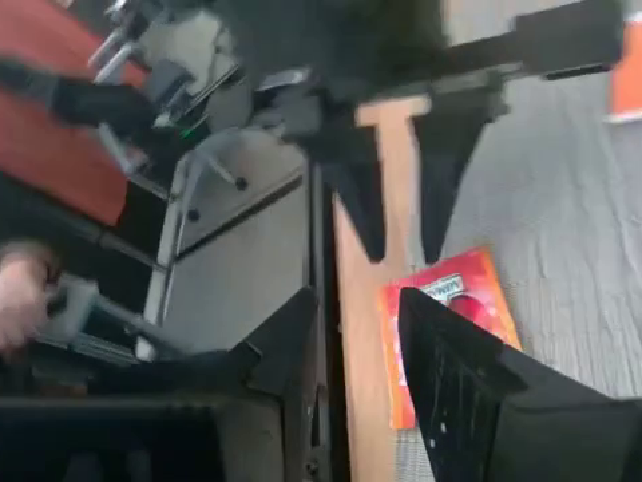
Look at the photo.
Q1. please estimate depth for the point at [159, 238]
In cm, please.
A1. 225.2 cm

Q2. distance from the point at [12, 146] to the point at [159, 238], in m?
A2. 0.752 m

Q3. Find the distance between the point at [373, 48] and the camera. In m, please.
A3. 0.161 m

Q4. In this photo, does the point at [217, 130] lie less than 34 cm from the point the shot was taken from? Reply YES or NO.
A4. YES

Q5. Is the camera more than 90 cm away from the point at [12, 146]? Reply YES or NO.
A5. YES

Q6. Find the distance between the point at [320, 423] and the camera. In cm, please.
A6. 22.7 cm

